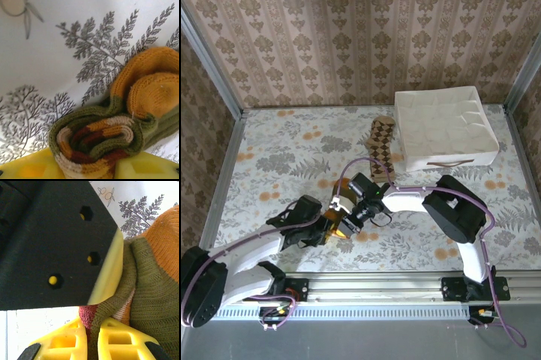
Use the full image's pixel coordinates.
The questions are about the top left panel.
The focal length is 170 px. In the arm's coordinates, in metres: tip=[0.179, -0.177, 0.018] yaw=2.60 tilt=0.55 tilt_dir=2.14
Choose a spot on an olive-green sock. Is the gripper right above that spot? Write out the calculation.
Olive-green sock: pixel (161, 86)
Spot straight below the gripper: (81, 139)
Error right in the picture ≈ 0.040 m
Error up in the picture ≈ 0.035 m
Picture right, in the arm's axes = (cos(yaw), sin(yaw)) = (cos(2.60), sin(2.60)) = (-0.857, 0.516)
Picture up, in the arm's axes = (-sin(yaw), cos(yaw)) = (-0.516, -0.857)
Move = error right * picture right + error up * picture up = 0.040 * (-0.857, 0.516) + 0.035 * (-0.516, -0.857) = (-0.052, -0.009) m
New position = tip + move = (0.179, -0.177) + (-0.052, -0.009) = (0.127, -0.186) m
Length of the move = sqrt((-0.052)^2 + (-0.009)^2) = 0.053 m
Lined up (within 0.02 m)? 0.053 >= 0.02, so no
